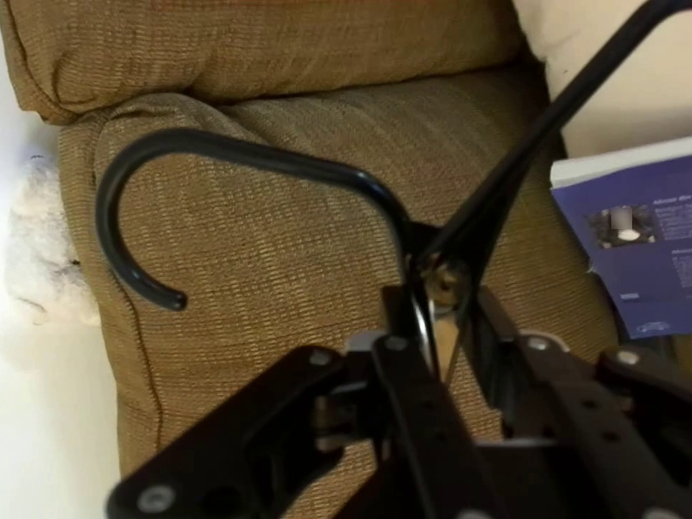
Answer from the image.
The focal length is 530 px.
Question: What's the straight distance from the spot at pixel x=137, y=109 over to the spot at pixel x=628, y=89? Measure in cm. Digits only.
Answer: 34.3

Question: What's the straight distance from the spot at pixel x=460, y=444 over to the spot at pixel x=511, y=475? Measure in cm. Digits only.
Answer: 1.1

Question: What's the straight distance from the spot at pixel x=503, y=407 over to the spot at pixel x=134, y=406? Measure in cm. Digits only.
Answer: 35.3

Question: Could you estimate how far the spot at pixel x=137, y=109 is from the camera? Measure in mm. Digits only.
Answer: 388

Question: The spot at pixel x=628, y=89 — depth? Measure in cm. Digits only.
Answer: 35.5

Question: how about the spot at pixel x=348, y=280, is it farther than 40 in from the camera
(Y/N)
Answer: N

